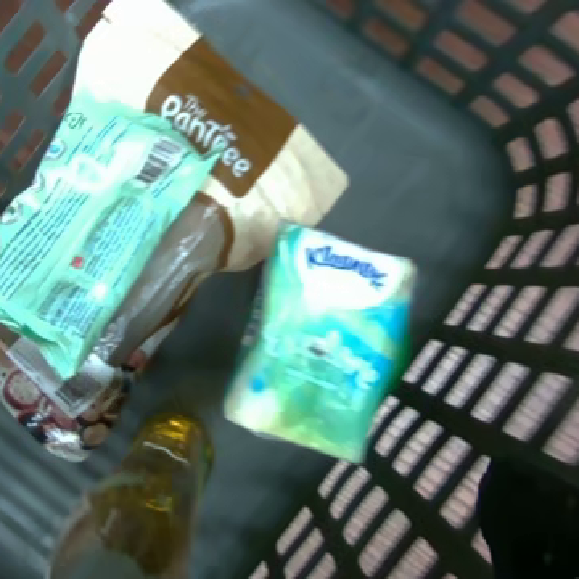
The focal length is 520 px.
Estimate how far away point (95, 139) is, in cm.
24.7
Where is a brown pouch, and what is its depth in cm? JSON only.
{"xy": [264, 161], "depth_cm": 26.3}
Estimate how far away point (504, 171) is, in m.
0.278
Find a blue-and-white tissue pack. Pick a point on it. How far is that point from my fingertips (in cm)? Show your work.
Where the fingertips would meet: pixel (219, 475), depth ≈ 9.5 cm
Blue-and-white tissue pack: pixel (328, 344), depth ≈ 17.6 cm
Forward = object depth − fingertip depth = 17.6 − 9.5 = 8.1 cm
Right of the fingertips ≈ 3.6 cm
Down from the fingertips ≈ -1.5 cm
Straight-line distance = √(forward² + right² + down²) = √(8.1² + 3.6² + (-1.5)²) = 9.0 cm
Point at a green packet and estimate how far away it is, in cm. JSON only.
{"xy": [87, 227], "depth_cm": 23.8}
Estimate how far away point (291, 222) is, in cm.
27.8
